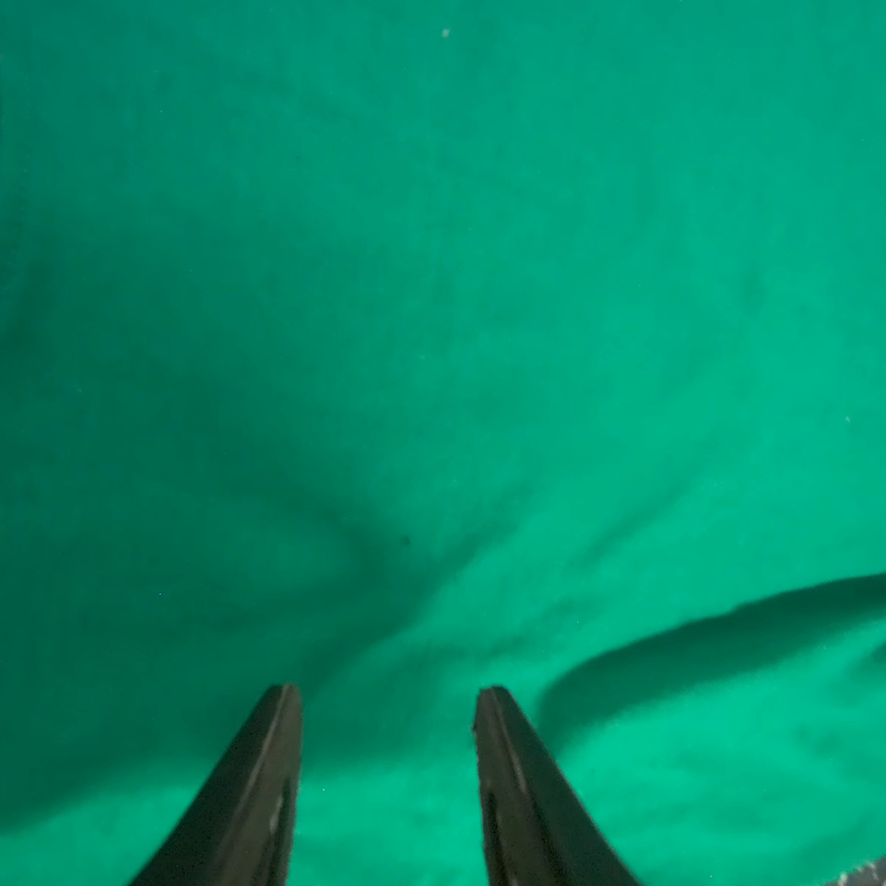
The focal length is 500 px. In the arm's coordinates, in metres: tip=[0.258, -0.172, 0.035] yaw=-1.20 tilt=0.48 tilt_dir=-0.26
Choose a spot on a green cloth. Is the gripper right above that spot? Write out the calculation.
Green cloth: pixel (395, 355)
Spot straight below the gripper: (366, 655)
Error right in the picture ≈ 0.007 m
Error up in the picture ≈ 0.065 m
Picture right, in the arm's axes = (cos(yaw), sin(yaw)) = (cos(-1.20), sin(-1.20)) = (0.362, -0.932)
Picture up, in the arm's axes = (-sin(yaw), cos(yaw)) = (0.932, 0.362)
Move = error right · picture right + error up · picture up = 0.007 · (0.362, -0.932) + 0.065 · (0.932, 0.362) = (0.063, 0.017) m
Goal = tip + move = (0.258, -0.172) + (0.063, 0.017) = (0.321, -0.155) m
Distance to move = √(0.063² + 0.017²) = 0.065 m
Lined up (within 0.02 m)? 0.065 ≥ 0.02, so no
